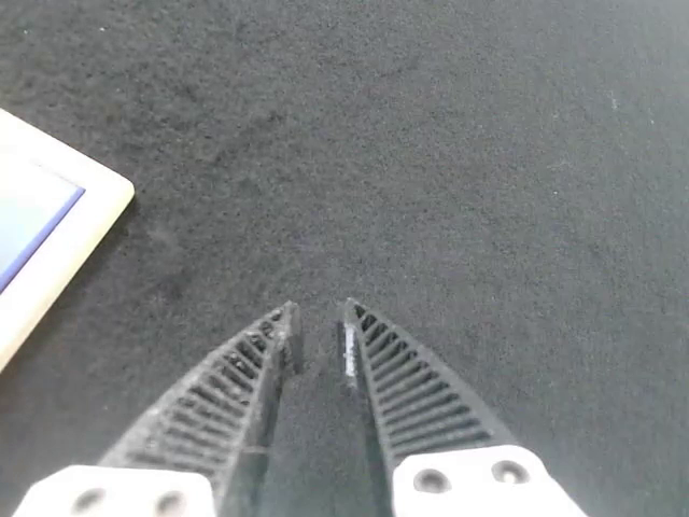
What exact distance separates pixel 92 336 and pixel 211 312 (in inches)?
1.42

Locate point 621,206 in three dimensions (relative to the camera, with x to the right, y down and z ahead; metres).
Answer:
(0.141, -0.022, 0.245)

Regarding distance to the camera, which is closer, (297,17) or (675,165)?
(297,17)

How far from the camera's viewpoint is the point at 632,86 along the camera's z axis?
0.285 m

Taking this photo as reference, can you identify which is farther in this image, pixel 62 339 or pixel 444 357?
pixel 444 357

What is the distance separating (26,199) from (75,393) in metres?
0.061

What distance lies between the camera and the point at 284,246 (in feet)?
0.593

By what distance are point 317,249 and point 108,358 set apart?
0.258 ft

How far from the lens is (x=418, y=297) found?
191mm

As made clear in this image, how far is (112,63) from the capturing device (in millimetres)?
185

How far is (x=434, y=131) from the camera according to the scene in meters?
0.224

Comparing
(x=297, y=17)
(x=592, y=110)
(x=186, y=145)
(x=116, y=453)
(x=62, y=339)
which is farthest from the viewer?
(x=592, y=110)

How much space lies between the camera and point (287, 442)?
0.158 m

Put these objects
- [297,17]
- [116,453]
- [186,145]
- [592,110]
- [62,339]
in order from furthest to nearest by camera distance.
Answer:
1. [592,110]
2. [297,17]
3. [186,145]
4. [62,339]
5. [116,453]

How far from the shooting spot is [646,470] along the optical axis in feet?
0.639

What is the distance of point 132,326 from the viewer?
0.510 feet

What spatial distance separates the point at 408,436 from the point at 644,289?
19.1 centimetres

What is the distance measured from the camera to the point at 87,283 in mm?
156

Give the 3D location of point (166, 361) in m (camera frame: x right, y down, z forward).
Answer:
(-0.054, 0.035, 0.155)

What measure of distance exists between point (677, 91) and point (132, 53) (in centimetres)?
30.9

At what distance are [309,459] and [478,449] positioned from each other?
87mm

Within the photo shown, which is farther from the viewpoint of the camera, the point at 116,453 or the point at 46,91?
the point at 46,91

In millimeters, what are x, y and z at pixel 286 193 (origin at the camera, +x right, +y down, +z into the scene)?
(-20, -22, 189)
